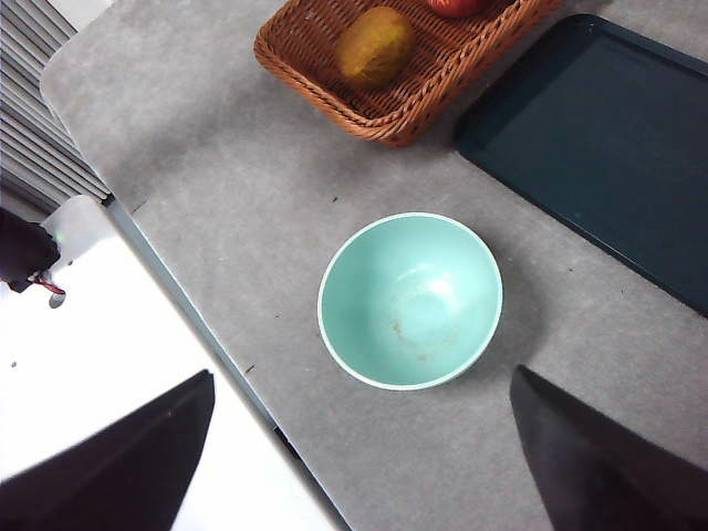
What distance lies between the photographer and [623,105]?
38.1 cm

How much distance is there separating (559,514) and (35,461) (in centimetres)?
45.1

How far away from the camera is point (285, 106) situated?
49.6 centimetres

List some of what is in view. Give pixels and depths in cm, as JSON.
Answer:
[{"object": "bowl", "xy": [409, 301], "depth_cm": 37.0}, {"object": "yellow-brown fruit", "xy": [376, 47], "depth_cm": 41.3}]

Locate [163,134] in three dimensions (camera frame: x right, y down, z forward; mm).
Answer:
(-213, -138, 534)

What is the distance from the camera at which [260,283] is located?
42.1cm

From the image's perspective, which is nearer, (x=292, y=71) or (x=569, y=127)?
(x=569, y=127)

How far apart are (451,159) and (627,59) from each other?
6.14 inches

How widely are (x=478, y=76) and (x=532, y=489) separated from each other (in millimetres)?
330

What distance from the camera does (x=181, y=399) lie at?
0.103 metres

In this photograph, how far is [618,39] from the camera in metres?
0.405

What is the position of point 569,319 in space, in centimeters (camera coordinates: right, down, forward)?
(13.8, 3.7, 33.6)

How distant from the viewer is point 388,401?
1.148ft

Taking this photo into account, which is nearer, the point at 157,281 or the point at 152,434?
the point at 152,434

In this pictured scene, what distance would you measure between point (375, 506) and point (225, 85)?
0.436 meters

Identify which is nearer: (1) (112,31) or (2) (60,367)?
(2) (60,367)

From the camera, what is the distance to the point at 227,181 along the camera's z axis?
479mm

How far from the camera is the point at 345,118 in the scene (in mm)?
384
